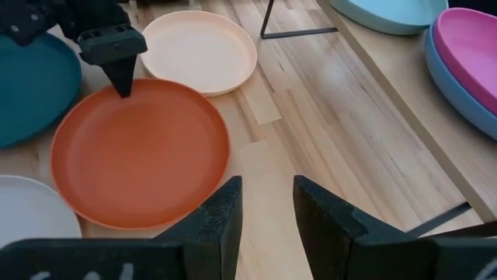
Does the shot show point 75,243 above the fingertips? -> no
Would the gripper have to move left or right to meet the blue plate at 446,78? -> right
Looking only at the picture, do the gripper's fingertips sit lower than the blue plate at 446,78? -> yes
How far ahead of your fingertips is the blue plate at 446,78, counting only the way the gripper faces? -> 0.138 metres
